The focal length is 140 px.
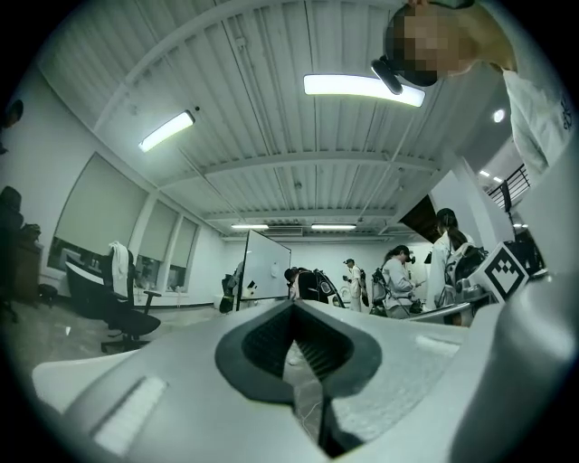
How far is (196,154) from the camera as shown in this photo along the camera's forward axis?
5.915 ft

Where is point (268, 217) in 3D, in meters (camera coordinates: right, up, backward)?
(-0.575, 0.369, -3.436)

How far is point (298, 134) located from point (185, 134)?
1632 millimetres

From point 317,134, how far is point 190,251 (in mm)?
4233

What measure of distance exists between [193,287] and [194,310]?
0.665 metres

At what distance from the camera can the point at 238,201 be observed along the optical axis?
3.149 metres

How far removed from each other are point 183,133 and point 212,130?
0.487 metres

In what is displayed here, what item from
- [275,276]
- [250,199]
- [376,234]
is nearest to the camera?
[275,276]

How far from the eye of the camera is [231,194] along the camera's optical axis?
2898 millimetres

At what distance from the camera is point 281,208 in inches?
133.12

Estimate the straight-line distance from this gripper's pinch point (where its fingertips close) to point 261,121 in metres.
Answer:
1.941

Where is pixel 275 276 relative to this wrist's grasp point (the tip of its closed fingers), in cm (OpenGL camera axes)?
(-23.8, -61.5, -187.8)

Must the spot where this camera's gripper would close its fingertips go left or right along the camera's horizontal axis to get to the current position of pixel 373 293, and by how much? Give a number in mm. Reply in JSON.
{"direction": "right", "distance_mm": 861}

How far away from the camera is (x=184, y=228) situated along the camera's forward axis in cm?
327.1

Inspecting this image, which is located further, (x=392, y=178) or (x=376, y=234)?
(x=376, y=234)

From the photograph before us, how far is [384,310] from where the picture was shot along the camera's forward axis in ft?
3.416

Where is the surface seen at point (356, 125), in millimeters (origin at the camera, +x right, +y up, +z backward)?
(820, 1328, -1343)

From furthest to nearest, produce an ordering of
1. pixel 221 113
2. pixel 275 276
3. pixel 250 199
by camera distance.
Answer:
pixel 250 199, pixel 275 276, pixel 221 113

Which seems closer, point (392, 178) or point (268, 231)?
point (392, 178)

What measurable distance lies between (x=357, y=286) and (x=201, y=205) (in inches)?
177.45

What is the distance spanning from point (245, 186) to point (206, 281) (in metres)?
3.224

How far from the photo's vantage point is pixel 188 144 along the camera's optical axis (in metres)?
1.596

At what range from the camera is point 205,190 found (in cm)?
270.2

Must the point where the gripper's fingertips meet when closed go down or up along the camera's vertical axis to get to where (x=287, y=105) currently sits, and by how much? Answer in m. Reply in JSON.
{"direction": "up", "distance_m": 1.479}

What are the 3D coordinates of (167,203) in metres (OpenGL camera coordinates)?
(-3.063, 0.700, -2.693)

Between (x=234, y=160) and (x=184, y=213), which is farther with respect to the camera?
(x=184, y=213)

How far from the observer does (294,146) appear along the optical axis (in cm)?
175.5
